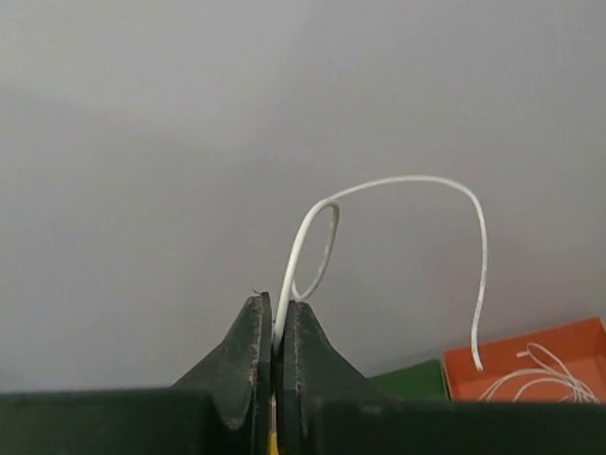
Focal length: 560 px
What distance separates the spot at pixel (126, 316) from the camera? around 0.708m
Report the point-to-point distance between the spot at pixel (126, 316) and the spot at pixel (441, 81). around 0.473m
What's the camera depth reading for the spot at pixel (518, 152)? around 0.557m
